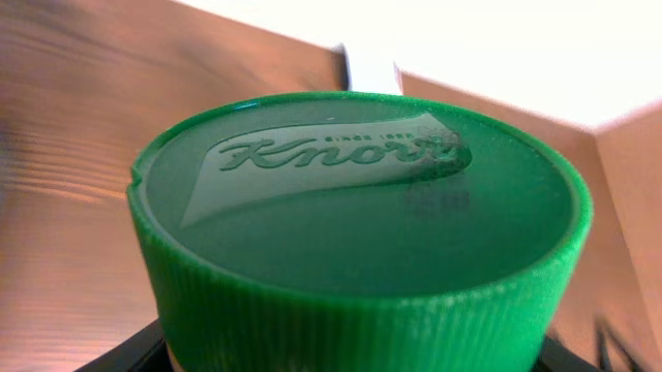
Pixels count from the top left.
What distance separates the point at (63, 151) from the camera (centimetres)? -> 42.0
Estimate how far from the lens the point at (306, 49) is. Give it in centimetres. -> 63.4
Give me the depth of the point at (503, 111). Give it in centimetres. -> 83.1
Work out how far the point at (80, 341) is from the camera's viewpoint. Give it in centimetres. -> 36.9
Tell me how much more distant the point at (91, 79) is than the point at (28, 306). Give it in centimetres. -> 10.0
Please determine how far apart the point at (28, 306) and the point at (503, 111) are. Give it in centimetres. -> 94.2
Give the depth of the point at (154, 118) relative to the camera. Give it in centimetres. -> 47.9
